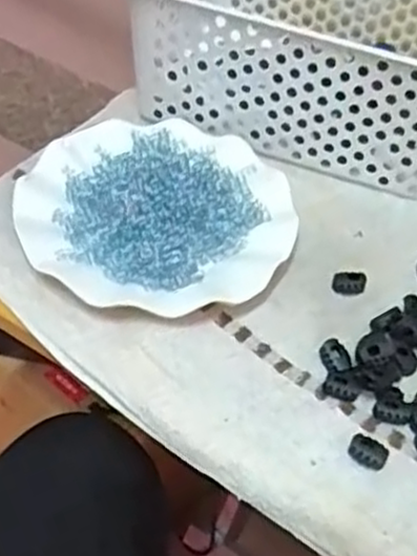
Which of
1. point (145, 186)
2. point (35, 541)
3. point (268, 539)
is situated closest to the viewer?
point (35, 541)

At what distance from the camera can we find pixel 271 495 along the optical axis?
41.5 cm

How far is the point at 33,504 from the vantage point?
0.482 m

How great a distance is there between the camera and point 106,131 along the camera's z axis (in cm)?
58.2

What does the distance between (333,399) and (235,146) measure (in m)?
0.219

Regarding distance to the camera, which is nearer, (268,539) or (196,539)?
(196,539)

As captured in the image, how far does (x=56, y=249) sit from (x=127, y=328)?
0.074 meters

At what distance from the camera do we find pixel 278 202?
54.3 cm

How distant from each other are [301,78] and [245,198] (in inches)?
3.50

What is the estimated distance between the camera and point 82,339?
477mm

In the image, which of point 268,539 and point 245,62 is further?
point 268,539

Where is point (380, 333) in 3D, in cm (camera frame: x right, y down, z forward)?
(10.6, 3.4, 48.4)

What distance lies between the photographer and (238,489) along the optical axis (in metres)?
0.423

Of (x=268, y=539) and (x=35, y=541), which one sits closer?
(x=35, y=541)

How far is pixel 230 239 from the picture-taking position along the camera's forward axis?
53.2 centimetres

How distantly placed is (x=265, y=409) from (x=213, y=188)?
16.8cm

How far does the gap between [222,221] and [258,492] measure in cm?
19.2

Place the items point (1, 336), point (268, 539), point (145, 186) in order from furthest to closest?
point (268, 539) > point (1, 336) > point (145, 186)

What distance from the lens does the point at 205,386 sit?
1.503ft

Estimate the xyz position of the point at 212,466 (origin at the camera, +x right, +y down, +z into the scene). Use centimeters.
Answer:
(0.2, 10.5, 43.0)

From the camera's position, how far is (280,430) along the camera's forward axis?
17.27 inches

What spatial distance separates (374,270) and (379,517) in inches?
7.42

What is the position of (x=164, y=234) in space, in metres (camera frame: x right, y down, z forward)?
(-0.028, -0.027, 0.508)
